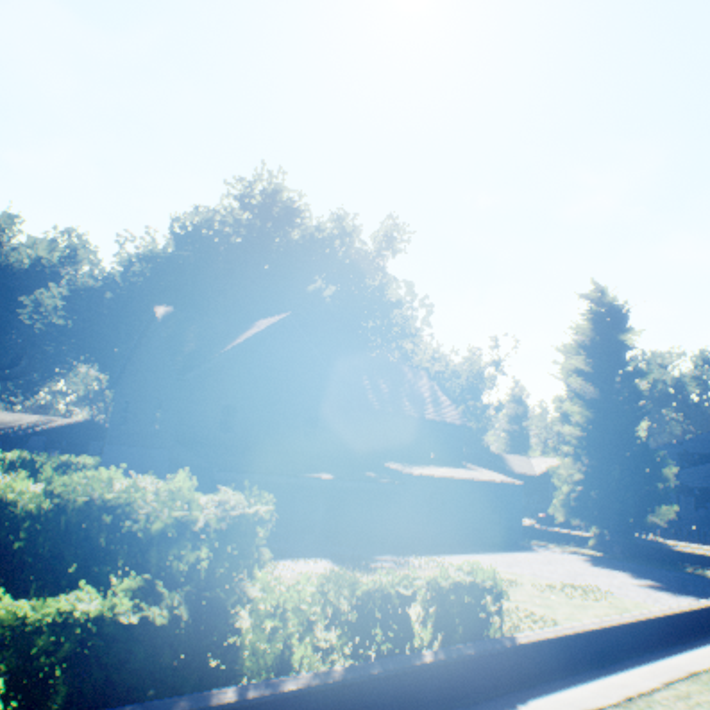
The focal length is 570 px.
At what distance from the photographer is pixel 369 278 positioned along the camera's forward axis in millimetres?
51537

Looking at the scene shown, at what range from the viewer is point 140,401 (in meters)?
32.1

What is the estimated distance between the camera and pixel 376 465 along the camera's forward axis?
31.1 metres

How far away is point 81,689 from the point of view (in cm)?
692

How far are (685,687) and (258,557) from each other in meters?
8.46

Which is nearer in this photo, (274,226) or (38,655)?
(38,655)

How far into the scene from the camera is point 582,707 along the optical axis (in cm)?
965

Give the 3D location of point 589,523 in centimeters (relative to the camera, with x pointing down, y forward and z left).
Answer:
(971, 3353, -1371)

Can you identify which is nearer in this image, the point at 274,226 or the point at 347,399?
the point at 347,399

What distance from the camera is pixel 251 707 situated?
24.1 feet

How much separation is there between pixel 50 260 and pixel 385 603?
6178 cm

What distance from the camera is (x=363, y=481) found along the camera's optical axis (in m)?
27.8

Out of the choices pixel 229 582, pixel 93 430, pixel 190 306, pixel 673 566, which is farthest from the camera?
pixel 93 430

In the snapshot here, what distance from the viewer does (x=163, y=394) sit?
97.2 ft

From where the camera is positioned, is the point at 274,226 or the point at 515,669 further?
the point at 274,226

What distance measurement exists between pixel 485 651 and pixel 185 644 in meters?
5.09

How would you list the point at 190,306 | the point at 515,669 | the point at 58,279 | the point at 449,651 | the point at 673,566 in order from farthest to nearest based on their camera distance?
the point at 58,279
the point at 190,306
the point at 673,566
the point at 515,669
the point at 449,651

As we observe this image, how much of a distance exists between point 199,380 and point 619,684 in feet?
72.3

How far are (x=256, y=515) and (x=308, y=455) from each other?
21949mm

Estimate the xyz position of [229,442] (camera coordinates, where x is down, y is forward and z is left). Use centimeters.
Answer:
(426, 2916, 613)

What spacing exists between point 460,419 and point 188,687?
33175 millimetres

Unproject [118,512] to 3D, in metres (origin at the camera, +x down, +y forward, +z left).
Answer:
(2.57, 9.93, 3.88)

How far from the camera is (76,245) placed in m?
61.4
